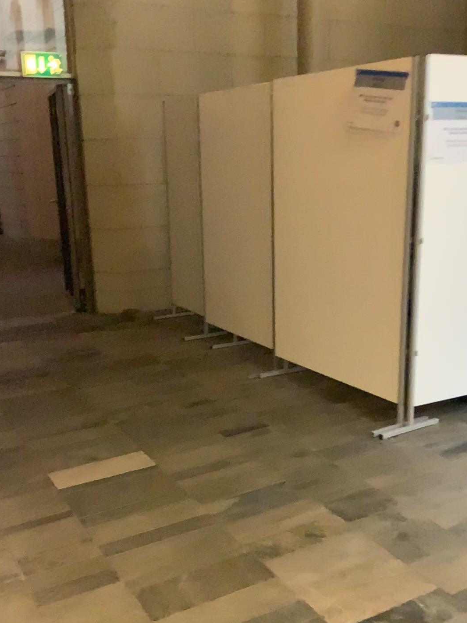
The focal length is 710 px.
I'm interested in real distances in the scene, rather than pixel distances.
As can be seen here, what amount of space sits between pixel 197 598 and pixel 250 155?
3299mm

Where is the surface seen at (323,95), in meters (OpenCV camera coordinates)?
(0.52, -1.23, 4.11)

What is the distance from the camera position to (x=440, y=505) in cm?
303

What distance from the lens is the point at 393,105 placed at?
3.65m

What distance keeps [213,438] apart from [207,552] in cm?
109

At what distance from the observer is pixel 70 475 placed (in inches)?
134

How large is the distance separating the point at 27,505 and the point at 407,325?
2.09 metres

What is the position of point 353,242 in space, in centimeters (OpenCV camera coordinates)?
(68, -39, 402)

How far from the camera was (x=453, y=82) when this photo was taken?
357cm

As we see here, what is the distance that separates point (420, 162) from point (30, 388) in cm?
281

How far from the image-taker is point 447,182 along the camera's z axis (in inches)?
145

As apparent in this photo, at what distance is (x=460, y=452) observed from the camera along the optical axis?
11.6 ft

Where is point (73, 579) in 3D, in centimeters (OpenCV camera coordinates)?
(-58, 98, 257)

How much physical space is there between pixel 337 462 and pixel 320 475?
17 cm

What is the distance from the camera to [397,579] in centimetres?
251

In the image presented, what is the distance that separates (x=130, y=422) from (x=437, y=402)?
1763mm

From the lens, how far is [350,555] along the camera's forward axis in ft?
8.77

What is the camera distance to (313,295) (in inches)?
175
